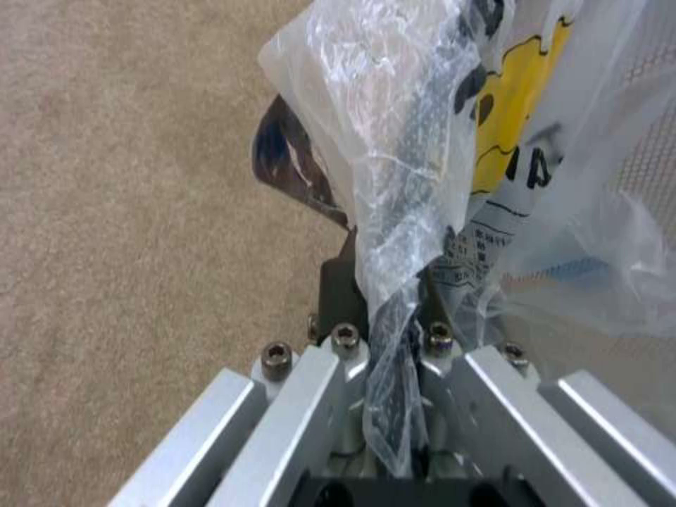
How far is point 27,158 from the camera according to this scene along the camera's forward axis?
0.333 meters

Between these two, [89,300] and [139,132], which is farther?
[139,132]

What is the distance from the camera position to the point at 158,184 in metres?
0.348

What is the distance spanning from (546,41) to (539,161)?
6.3 cm

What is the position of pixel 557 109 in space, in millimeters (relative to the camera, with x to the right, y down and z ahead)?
(101, -50, 156)

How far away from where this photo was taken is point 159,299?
32.1 cm

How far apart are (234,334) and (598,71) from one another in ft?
0.977

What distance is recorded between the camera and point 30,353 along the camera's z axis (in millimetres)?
292

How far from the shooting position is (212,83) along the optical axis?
388 mm

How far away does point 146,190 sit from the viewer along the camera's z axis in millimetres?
345

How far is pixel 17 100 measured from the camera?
0.346 metres

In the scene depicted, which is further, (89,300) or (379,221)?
(89,300)

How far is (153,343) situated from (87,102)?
210 millimetres

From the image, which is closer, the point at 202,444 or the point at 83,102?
the point at 202,444

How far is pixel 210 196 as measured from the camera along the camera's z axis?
35.4cm

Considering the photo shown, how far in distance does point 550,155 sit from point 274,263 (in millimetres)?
250

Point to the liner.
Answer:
(408, 210)

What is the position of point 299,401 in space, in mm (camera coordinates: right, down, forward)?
(-8, 24, 77)
